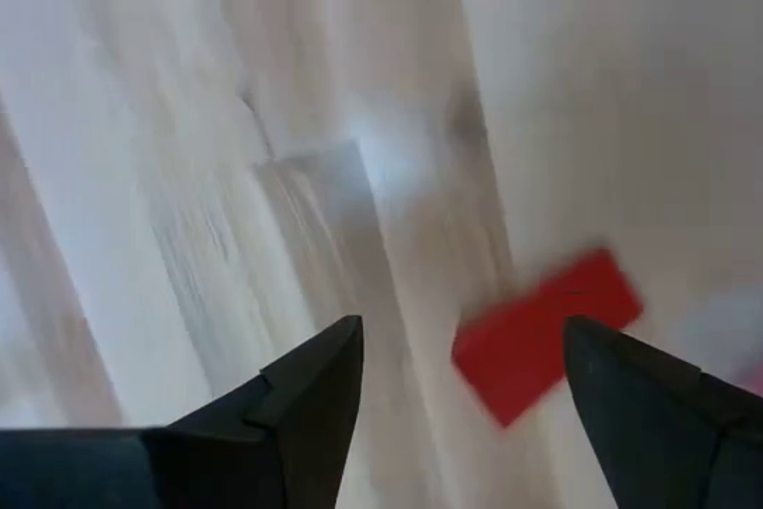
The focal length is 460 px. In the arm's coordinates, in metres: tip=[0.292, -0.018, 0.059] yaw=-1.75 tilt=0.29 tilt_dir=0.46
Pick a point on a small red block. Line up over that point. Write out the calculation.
Small red block: at (546, 335)
Going straight down, the gripper lands at: (476, 294)
Offset right in the image ≈ 0.024 m
Offset up in the image ≈ -0.012 m
Image right, in the arm's axes = (cos(yaw), sin(yaw)) = (cos(-1.75), sin(-1.75)) = (-0.178, -0.984)
Image up, in the arm's axes = (-sin(yaw), cos(yaw)) = (0.984, -0.178)
Move = offset right × image right + offset up × image up = 0.024 × (-0.178, -0.984) + (-0.012) × (0.984, -0.178) = (-0.016, -0.021) m
Target = tip + move = (0.292, -0.018) + (-0.016, -0.021) = (0.276, -0.039) m
Length of the move = √((-0.016)² + (-0.021)²) = 0.026 m
Already lined up (within 0.02 m)? 0.026 ≥ 0.02, so no
